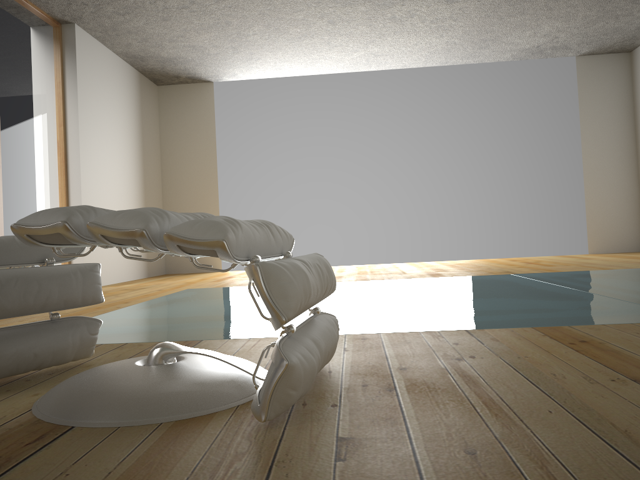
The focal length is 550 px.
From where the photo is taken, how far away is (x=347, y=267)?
6.62 m

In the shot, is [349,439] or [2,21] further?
[2,21]

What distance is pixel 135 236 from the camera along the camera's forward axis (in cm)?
105

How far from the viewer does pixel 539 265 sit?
16.7ft

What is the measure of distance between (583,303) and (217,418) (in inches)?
75.5

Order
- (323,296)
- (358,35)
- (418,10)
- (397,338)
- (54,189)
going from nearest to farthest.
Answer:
(323,296)
(397,338)
(54,189)
(418,10)
(358,35)

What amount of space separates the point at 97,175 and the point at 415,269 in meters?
3.24

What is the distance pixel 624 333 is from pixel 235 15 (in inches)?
175

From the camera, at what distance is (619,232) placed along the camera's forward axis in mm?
6757

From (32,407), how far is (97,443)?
0.34 meters

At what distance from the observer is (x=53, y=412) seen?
3.69 ft

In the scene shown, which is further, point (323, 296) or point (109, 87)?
point (109, 87)

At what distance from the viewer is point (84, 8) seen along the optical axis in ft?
15.8

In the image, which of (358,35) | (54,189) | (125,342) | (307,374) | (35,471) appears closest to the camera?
(35,471)

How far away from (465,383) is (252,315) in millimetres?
1505

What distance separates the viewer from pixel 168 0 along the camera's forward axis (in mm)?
4746

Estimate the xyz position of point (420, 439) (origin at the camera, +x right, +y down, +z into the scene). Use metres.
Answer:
(0.17, 0.36, 0.91)

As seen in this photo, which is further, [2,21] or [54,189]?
[54,189]

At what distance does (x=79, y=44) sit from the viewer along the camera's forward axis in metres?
5.16

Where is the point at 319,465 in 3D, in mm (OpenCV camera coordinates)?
(0, 361, 824)

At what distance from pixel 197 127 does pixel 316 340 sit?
6.32m

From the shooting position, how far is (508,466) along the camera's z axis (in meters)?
0.79

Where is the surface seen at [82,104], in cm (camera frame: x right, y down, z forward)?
(-222, -111, 517)
